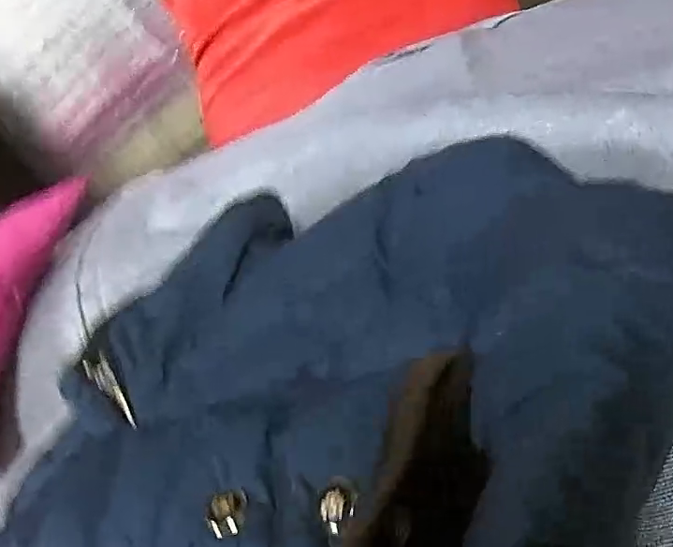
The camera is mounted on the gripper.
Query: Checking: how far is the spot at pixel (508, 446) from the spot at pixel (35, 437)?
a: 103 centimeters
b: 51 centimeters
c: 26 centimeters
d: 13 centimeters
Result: b
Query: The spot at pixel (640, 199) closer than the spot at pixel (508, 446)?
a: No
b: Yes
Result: a
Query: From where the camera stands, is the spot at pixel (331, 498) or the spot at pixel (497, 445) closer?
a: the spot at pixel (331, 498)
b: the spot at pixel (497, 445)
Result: b
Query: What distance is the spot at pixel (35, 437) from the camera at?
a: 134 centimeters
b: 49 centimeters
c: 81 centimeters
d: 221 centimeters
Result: b
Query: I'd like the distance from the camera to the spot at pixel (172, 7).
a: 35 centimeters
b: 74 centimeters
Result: b
